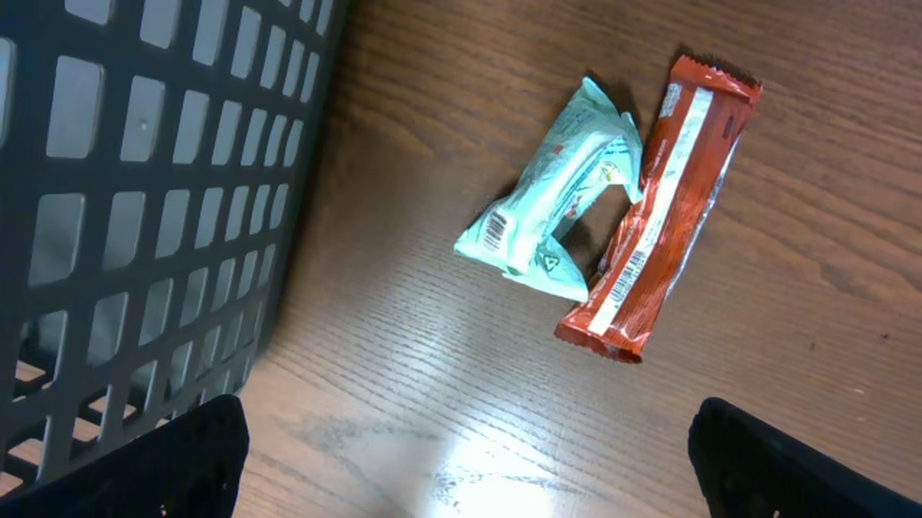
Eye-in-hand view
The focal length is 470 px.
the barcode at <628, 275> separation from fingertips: 192 millimetres.
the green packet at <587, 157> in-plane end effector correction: Right: 63 millimetres; up: 14 millimetres.
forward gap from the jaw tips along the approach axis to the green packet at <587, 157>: 167 millimetres.
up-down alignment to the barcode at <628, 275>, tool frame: Down: 51 millimetres.
